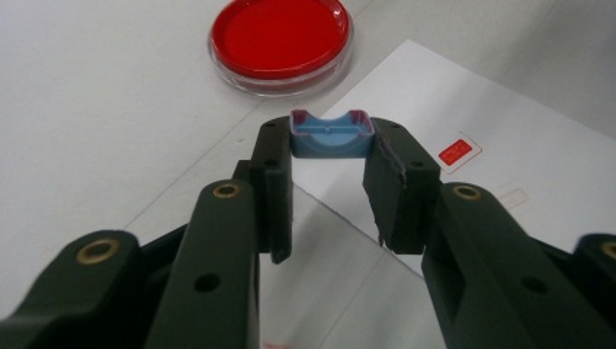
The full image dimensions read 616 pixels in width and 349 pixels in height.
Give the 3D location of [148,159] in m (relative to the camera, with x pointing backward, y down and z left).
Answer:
(-0.148, -0.007, 0.074)

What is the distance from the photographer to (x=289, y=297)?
0.372 ft

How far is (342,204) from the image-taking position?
129mm

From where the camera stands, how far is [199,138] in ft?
0.498

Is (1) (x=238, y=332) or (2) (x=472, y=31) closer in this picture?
(1) (x=238, y=332)

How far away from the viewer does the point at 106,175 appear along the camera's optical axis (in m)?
0.145

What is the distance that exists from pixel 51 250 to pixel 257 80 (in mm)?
115

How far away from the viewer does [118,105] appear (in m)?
0.166

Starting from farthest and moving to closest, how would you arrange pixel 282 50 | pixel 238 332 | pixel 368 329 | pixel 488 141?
pixel 282 50 → pixel 488 141 → pixel 368 329 → pixel 238 332

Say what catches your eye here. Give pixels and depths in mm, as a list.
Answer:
- blue cap [331,134]: 85 mm

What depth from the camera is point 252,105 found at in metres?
0.160

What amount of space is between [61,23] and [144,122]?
11.7 cm

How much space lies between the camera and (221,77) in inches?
6.74

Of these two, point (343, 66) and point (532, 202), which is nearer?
point (532, 202)

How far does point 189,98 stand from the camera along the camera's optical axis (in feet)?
0.543

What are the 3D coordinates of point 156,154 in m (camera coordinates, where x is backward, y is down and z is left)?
(-0.149, -0.009, 0.071)

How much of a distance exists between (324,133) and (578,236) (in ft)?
0.354

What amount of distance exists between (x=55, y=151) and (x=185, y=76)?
74 millimetres
